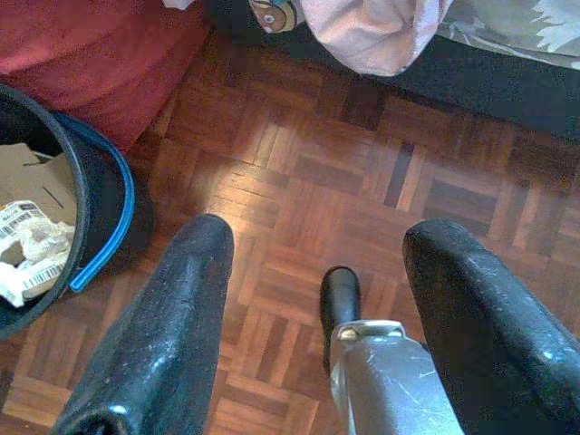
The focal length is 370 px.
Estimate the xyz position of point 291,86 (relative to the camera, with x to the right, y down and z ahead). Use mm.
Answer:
(-2, -240, 681)

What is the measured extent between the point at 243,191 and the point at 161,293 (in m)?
0.614

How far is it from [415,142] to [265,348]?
46.3cm

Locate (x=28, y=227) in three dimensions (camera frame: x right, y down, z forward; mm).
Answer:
(-390, 18, 538)

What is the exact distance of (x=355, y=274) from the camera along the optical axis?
26.02 inches

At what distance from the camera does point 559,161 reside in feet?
2.206

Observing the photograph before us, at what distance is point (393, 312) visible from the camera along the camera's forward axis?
655 millimetres

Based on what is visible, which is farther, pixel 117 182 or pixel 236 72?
pixel 236 72

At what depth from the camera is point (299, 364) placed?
0.654m

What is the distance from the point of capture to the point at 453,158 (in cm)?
67.2

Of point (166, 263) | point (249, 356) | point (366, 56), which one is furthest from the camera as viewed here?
point (249, 356)

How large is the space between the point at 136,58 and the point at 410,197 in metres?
0.500

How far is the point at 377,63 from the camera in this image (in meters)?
0.435

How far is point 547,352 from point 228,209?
0.635m

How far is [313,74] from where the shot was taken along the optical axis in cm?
68.2

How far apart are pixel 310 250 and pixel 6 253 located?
463mm

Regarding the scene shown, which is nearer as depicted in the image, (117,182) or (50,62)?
(50,62)

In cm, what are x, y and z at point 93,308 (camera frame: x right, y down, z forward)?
(-36.0, 16.8, 66.1)

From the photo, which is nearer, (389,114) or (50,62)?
(50,62)

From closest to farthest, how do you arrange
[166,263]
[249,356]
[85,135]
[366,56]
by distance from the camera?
1. [166,263]
2. [366,56]
3. [85,135]
4. [249,356]

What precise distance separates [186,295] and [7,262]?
59.9 cm

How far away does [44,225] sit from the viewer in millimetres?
543

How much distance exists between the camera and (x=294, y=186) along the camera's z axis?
671 millimetres
